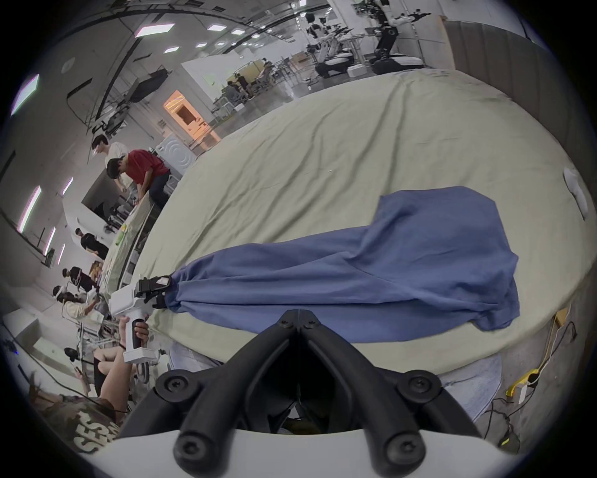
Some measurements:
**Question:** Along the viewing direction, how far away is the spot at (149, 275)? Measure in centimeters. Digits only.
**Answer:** 52.2

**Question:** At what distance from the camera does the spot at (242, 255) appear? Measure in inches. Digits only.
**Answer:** 11.6

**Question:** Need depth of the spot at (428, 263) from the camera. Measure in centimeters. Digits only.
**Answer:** 17.4

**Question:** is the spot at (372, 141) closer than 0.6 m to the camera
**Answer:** yes

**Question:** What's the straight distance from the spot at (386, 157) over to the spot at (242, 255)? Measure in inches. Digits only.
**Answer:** 12.9

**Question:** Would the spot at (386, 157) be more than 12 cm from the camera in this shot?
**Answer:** yes

